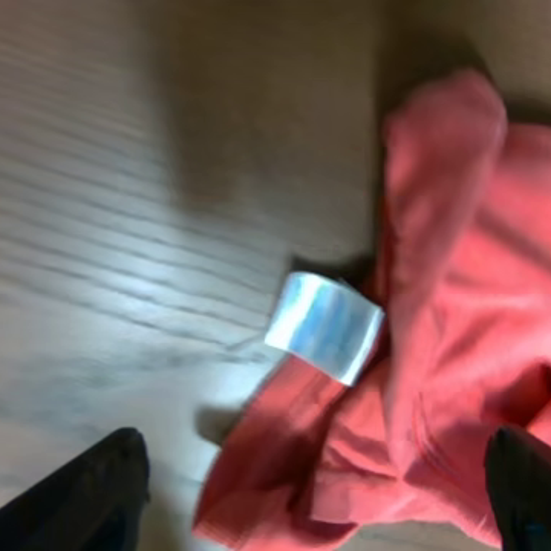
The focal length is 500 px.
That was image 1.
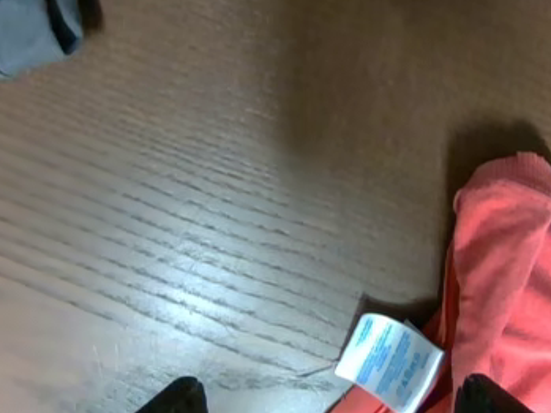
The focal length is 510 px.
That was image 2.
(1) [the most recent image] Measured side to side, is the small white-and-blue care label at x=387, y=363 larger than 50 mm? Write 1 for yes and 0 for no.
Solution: 0
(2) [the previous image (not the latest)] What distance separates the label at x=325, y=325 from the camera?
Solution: 177 mm
